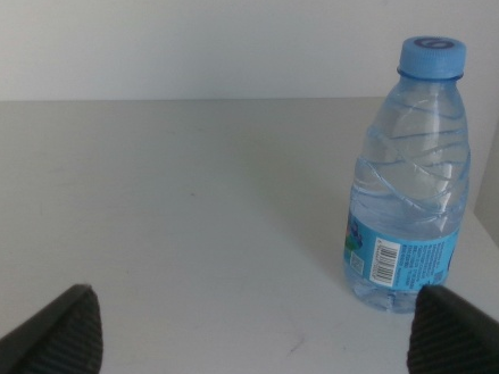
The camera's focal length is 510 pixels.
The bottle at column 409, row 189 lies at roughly 27.4 centimetres from the camera.
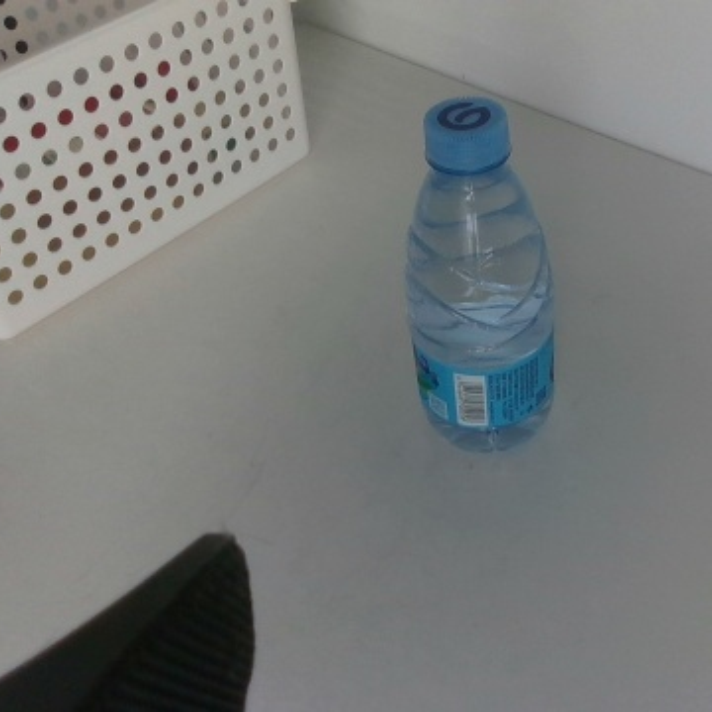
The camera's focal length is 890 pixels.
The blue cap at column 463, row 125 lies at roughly 33.0 centimetres from the camera.
